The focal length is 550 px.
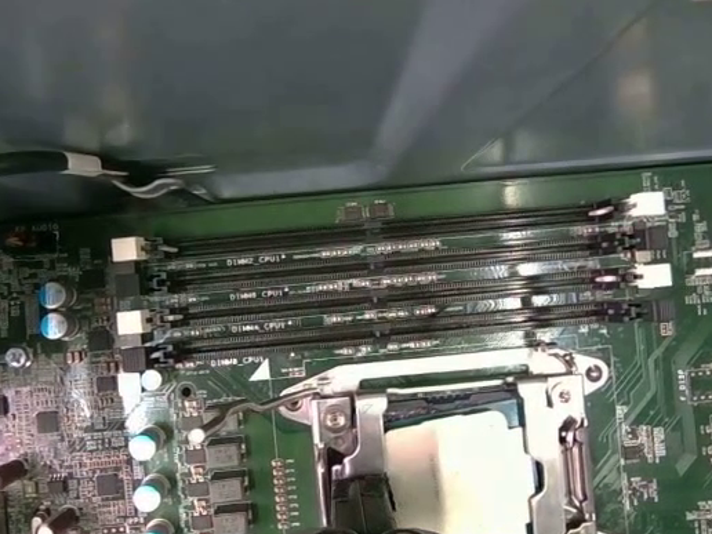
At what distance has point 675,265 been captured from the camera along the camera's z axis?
180 mm

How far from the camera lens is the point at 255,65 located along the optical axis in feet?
0.287

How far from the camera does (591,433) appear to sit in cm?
17.5

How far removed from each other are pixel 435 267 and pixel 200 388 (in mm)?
82

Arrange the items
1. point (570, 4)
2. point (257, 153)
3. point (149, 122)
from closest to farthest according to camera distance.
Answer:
point (570, 4), point (149, 122), point (257, 153)

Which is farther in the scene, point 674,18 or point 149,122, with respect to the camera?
point 149,122

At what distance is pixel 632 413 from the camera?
176 millimetres

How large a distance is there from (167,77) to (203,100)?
0.036 feet

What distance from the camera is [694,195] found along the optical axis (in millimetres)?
182

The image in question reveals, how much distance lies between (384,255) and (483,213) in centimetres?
3.4

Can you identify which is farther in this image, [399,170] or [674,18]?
[399,170]

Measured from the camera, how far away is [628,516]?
0.571ft

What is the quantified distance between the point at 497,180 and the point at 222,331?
98 mm

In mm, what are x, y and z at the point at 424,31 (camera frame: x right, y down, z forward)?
(10, -34, 80)

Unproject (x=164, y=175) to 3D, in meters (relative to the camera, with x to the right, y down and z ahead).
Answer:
(-0.052, -0.025, 0.148)

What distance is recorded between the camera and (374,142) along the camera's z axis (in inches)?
5.27

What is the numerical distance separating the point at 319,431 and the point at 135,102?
107mm

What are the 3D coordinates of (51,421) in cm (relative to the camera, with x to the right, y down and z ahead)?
(-9.3, 4.7, 16.0)

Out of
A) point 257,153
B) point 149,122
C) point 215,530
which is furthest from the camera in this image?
point 215,530

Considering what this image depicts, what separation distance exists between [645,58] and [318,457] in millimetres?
128

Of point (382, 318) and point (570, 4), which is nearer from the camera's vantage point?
point (570, 4)

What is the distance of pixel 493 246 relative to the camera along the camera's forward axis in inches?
6.82

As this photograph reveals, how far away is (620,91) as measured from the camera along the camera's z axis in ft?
0.359
